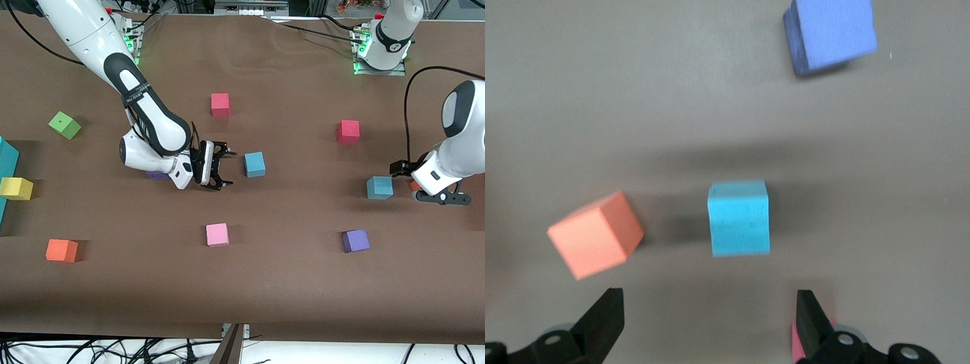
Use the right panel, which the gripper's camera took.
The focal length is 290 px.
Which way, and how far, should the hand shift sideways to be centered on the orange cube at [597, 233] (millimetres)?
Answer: left by 122
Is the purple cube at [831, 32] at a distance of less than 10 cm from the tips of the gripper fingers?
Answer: no
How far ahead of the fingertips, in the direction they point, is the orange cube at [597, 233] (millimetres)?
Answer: 127
